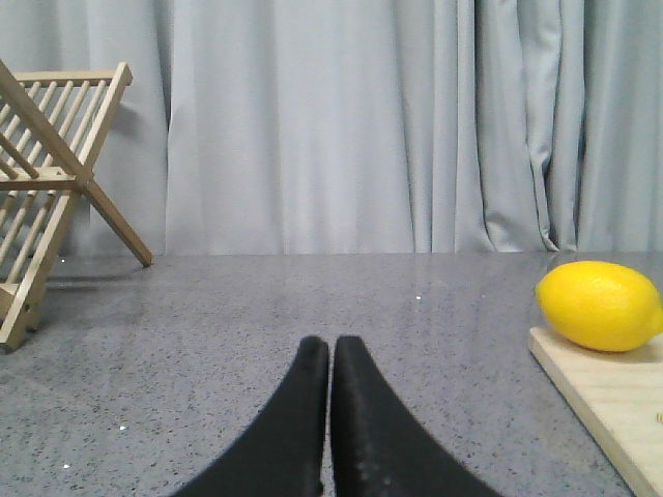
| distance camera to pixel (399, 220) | 29.8 in |
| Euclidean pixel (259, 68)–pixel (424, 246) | 13.9 in |
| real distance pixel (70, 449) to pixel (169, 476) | 2.9 in |
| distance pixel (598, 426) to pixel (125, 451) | 11.0 in |
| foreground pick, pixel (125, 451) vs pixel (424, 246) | Pixel (125, 451) |
